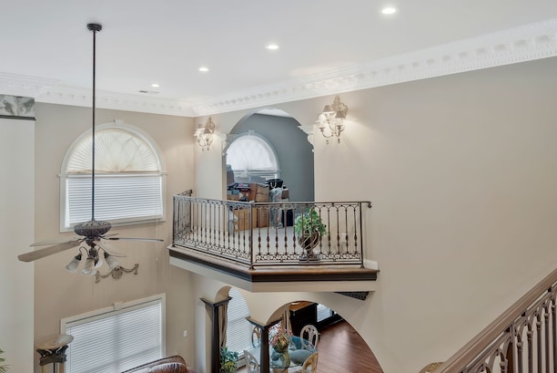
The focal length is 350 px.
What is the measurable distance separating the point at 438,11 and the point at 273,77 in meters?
2.49

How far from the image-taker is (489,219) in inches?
144

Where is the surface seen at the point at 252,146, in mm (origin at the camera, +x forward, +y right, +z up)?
(8370, -620, 956)

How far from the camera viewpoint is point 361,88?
462 centimetres

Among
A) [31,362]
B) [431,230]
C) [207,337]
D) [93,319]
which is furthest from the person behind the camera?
[207,337]

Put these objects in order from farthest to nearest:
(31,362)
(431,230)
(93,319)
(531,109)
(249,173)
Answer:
(249,173) > (93,319) > (31,362) > (431,230) > (531,109)

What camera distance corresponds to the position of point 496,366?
3447mm

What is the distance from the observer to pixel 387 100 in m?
4.40

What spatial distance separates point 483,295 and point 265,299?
3.39 metres

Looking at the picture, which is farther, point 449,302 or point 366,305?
point 366,305

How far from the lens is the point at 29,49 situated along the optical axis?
147 inches

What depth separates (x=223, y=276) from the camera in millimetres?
5032

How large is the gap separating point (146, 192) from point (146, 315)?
2283 mm

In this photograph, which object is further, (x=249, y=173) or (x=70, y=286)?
(x=249, y=173)

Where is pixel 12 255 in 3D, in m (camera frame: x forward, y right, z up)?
(4.81, -3.65, -0.95)

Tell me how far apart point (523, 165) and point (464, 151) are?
56 cm

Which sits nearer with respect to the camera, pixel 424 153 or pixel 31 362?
pixel 424 153

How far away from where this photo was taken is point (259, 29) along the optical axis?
329 centimetres

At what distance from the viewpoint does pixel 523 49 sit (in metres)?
3.38

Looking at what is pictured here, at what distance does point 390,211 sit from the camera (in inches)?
173

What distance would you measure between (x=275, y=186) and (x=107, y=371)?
15.7ft

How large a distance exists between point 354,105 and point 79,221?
15.5 feet

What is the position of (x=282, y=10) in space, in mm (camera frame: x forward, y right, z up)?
(2898, 33, 1450)
